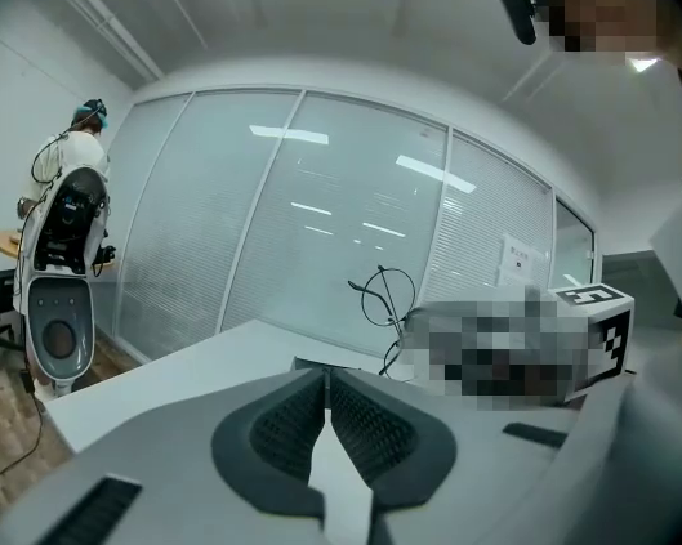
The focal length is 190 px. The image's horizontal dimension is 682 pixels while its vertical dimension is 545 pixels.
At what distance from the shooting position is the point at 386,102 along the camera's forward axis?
1198 millimetres

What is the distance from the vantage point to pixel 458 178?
3.975ft

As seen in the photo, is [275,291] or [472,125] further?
[472,125]

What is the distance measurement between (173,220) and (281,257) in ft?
2.990

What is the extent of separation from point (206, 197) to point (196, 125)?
76.5cm

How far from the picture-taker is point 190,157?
1146 mm

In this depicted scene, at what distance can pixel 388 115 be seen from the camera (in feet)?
3.986

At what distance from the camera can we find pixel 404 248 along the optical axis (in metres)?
1.160

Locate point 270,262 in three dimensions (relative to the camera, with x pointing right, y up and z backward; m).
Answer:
(-0.424, 0.063, -1.121)

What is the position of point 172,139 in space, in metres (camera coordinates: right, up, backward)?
(-1.429, 1.166, -1.147)

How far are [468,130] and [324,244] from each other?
1490mm

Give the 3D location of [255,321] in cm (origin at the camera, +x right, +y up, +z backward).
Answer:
(-48.7, -28.2, -104.0)

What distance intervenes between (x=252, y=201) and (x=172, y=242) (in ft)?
2.244

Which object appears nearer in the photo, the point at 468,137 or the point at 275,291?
the point at 275,291

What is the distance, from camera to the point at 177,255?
1.111m

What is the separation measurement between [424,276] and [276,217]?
3.208ft

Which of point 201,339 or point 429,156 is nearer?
point 201,339

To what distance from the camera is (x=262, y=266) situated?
111.8cm

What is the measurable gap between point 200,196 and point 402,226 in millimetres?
1389

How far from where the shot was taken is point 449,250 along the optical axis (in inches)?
46.21

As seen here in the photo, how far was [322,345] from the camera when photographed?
1.015 meters
